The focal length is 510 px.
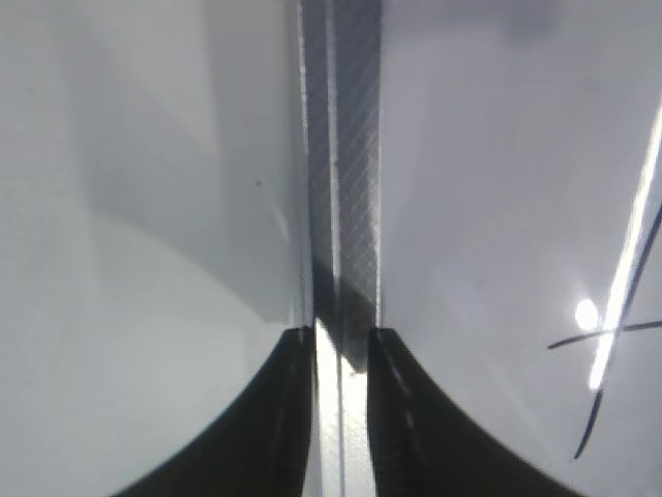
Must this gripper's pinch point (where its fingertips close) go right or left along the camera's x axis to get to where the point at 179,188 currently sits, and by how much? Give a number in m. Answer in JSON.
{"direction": "left", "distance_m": 0.041}

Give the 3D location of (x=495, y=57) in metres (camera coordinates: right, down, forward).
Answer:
(0.042, -0.044, 0.130)

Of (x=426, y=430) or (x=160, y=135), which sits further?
(x=160, y=135)

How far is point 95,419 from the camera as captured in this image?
15.5cm

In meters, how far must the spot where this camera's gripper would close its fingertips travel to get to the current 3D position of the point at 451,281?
0.048

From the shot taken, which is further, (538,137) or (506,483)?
(538,137)

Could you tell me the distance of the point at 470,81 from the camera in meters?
0.131

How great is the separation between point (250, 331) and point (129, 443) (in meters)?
0.054

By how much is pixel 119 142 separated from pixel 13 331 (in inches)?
2.38

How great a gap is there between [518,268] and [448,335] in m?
0.029

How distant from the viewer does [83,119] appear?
0.119 meters

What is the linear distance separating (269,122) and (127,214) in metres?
0.043

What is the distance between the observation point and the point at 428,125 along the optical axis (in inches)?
5.20

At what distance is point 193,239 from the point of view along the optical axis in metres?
0.138

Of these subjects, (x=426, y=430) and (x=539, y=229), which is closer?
(x=426, y=430)

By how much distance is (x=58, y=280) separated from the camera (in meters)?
0.134

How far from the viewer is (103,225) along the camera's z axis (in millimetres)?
131

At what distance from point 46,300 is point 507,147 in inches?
5.12

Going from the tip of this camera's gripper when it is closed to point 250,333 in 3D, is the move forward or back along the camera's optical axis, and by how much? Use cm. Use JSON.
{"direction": "forward", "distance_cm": 3.3}

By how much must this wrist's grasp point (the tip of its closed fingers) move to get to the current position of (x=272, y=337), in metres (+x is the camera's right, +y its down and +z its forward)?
(-0.020, 0.000, 0.035)

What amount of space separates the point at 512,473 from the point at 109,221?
0.108m

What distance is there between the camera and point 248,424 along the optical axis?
0.078 meters

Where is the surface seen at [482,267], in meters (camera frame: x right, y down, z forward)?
(0.045, 0.011, 0.151)

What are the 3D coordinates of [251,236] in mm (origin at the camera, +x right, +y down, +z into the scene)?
(-22, 1, 141)

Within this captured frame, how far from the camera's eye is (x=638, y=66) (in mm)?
140
